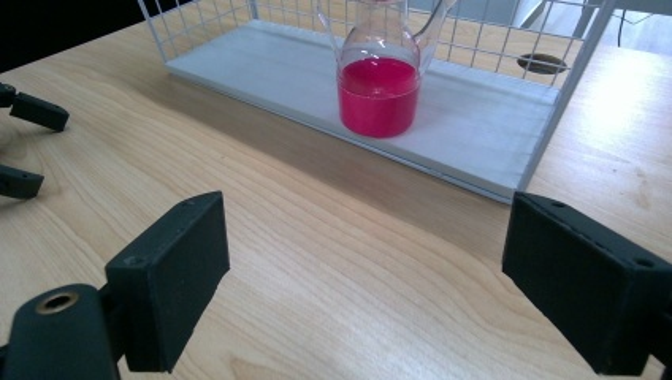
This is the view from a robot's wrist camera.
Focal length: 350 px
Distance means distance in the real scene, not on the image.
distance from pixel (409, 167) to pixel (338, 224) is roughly 3.1 in
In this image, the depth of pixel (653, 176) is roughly 10.0 in.
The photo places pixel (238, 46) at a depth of 16.4 in.
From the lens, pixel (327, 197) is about 10.1 in away.
